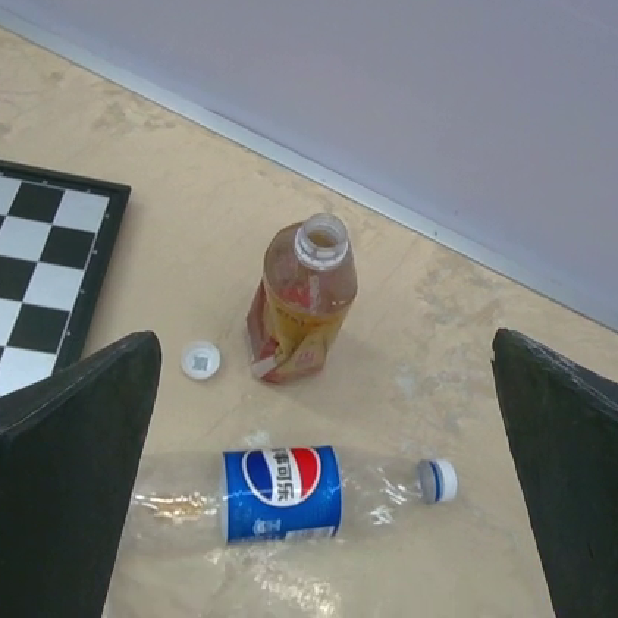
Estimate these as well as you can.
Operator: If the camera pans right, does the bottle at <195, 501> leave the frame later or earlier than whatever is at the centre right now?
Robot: earlier
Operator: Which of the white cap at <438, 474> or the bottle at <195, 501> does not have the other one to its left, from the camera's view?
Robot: the bottle
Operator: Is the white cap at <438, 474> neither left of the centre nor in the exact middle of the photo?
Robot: yes
